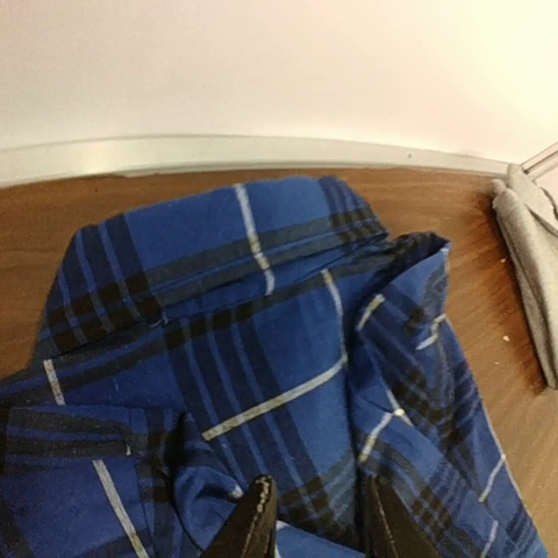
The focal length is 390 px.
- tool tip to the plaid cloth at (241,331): 7.6cm.
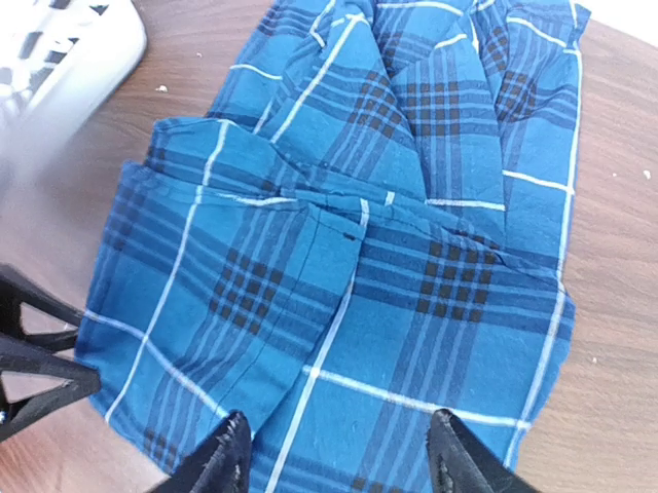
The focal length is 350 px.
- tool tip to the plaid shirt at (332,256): 9.2cm.
